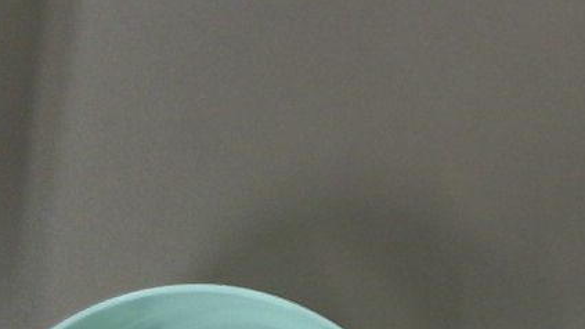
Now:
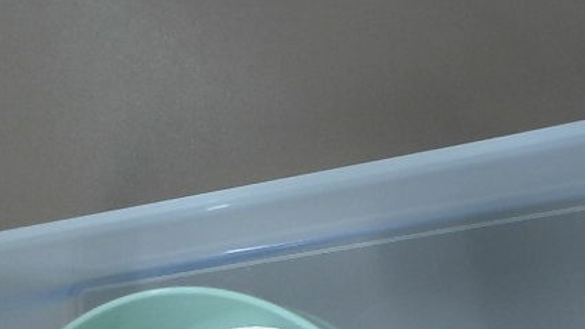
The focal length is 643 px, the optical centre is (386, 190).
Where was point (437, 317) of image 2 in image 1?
out of view
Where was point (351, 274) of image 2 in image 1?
out of view
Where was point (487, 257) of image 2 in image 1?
out of view
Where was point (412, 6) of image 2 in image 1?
out of view
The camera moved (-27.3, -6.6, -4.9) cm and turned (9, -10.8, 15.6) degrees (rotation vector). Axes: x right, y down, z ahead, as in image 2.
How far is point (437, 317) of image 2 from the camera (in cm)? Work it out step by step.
Match in image 1: out of view, so can't triangulate
Depth by eye ≈ 29.8 cm
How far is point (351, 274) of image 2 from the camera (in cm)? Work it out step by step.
Match in image 1: out of view, so can't triangulate
Depth by eye ≈ 31.0 cm
